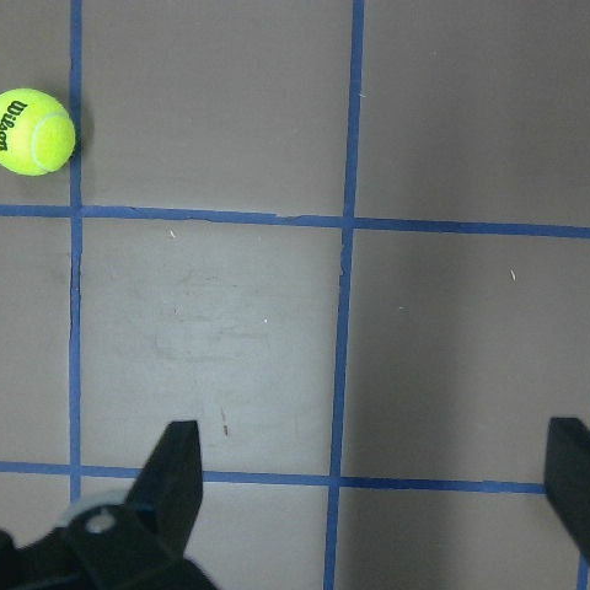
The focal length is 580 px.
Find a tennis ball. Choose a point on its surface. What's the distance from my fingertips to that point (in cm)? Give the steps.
Where the fingertips would meet: at (372, 432), depth ≈ 15.9 cm
Tennis ball: at (27, 125), depth ≈ 44.0 cm
Ahead = object depth - fingertip depth = 44.0 - 15.9 = 28.1 cm
Right of the fingertips ≈ -24.4 cm
Down from the fingertips ≈ -16.7 cm
Total distance = √(ahead² + right² + down²) = √(28.1² + (-24.4)² + (-16.7)²) = 40.8 cm
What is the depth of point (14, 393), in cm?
52.0
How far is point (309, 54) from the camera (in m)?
0.490
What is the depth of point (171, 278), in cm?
51.0
